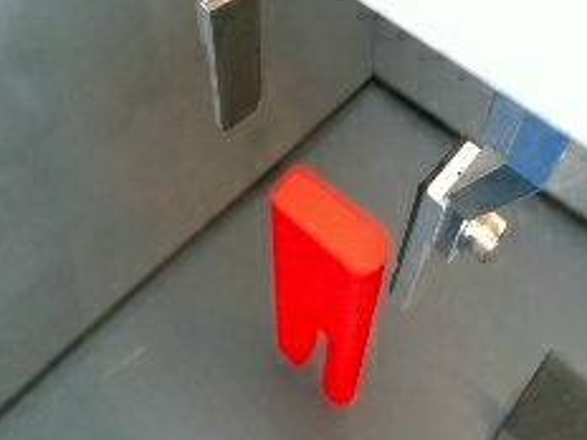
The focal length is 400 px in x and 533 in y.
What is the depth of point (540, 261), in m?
0.28
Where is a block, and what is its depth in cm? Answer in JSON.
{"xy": [330, 256], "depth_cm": 16.0}
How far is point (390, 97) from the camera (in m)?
0.36
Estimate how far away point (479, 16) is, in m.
0.07
